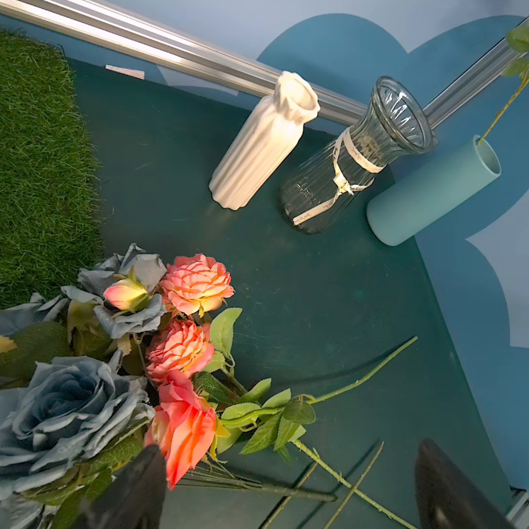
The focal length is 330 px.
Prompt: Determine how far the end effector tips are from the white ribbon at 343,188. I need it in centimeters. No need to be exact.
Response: 36 cm

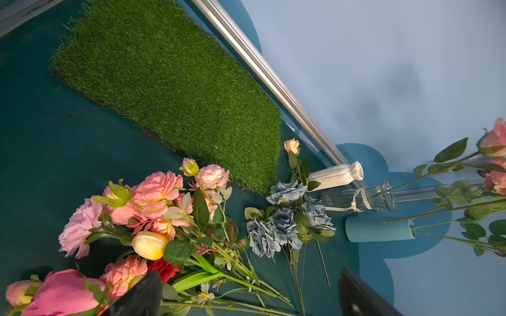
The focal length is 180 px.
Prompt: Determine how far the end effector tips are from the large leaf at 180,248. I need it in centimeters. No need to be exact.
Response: 18 cm

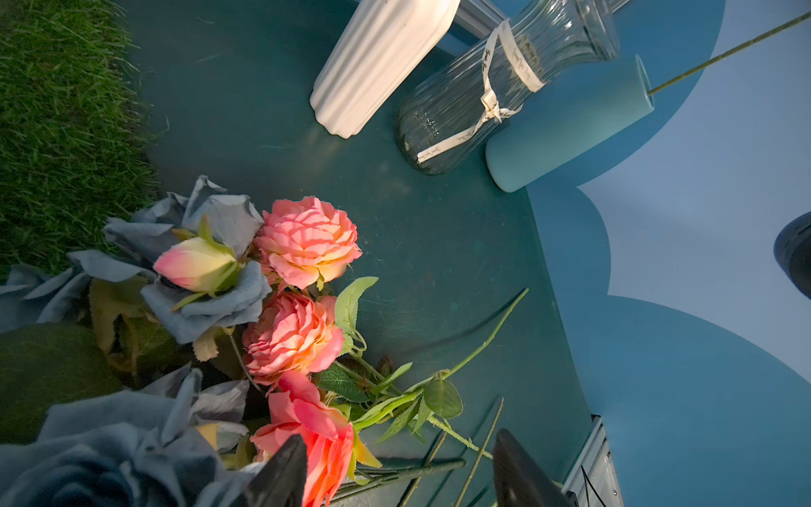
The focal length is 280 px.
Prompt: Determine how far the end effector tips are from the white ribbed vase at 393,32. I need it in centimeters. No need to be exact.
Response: 24 cm

